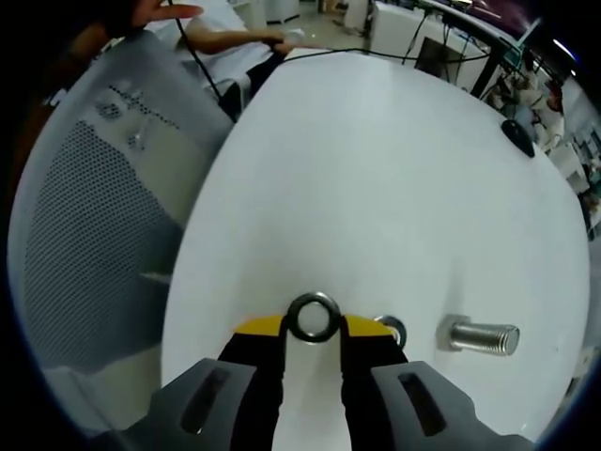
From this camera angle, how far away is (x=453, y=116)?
18.4 centimetres

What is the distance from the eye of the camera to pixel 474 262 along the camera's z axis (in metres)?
0.12

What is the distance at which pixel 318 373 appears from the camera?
10.6cm

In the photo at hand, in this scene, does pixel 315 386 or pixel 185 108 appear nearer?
pixel 315 386

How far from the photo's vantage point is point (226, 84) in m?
0.41

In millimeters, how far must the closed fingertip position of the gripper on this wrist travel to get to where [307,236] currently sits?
58

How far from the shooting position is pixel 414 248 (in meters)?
0.13

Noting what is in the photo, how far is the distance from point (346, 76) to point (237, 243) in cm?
25.0

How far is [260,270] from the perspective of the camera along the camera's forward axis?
5.13 inches

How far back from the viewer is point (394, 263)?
129 millimetres

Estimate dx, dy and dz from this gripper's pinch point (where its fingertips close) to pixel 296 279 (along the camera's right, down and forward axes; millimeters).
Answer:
(-11, -29, 2)

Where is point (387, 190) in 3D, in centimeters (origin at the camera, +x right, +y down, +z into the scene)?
(6.4, -3.1, 14.7)

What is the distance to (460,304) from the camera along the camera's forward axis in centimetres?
11.5

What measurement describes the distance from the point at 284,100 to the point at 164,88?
131 mm

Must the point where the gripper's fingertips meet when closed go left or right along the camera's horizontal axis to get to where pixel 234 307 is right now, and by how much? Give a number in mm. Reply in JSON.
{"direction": "left", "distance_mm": 54}

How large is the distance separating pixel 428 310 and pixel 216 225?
171 millimetres

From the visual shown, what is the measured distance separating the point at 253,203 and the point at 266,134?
0.07 m

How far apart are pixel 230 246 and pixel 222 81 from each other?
1.745ft

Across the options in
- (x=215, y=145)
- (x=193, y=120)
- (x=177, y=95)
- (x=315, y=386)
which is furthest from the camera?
(x=215, y=145)

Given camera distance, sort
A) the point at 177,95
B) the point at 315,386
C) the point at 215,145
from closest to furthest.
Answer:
the point at 315,386 → the point at 177,95 → the point at 215,145

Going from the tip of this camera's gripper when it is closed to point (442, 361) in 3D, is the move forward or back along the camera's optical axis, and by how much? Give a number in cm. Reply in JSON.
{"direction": "back", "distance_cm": 2.4}

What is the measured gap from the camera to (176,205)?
0.16 metres

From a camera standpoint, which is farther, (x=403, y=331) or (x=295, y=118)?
(x=295, y=118)

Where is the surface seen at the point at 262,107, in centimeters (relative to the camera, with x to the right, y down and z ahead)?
(-4.9, -13.4, 18.5)

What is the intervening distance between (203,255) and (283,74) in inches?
9.78

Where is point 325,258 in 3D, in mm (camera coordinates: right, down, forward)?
(12, 20, 132)

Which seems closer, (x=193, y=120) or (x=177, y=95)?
(x=177, y=95)
